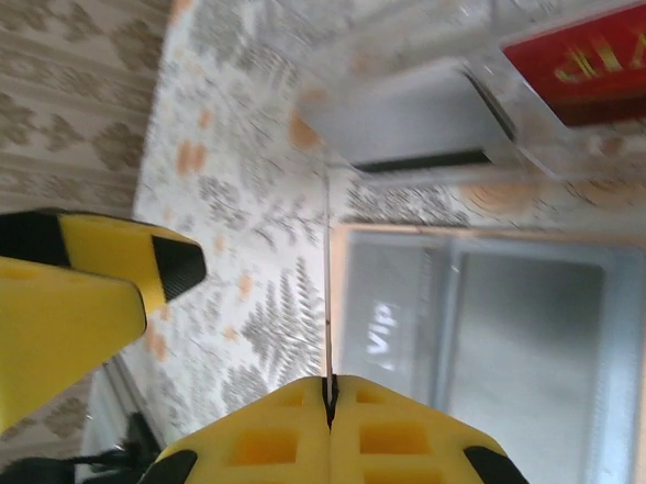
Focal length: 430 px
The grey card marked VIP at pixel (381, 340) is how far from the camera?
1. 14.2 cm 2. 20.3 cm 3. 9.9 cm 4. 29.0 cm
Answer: 2. 20.3 cm
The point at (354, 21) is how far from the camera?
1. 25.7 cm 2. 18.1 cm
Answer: 1. 25.7 cm
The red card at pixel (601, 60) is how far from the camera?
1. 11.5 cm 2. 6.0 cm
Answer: 1. 11.5 cm
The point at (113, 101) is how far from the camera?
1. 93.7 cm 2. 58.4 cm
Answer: 2. 58.4 cm
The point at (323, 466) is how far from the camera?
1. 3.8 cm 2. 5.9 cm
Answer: 2. 5.9 cm
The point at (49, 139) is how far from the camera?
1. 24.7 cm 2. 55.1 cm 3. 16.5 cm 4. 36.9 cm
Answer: 2. 55.1 cm
